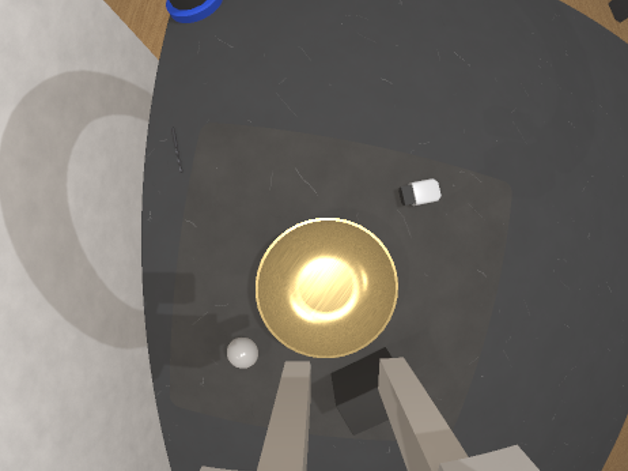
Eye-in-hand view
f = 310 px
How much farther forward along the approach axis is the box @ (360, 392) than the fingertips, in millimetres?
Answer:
184 millimetres
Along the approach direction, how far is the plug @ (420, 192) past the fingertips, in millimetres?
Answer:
247 millimetres
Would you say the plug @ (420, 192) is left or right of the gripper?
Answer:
Right
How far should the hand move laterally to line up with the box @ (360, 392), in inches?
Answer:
1.4 inches right
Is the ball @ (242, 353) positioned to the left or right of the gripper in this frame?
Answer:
Left
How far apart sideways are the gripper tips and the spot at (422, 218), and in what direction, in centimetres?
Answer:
12.2 centimetres right
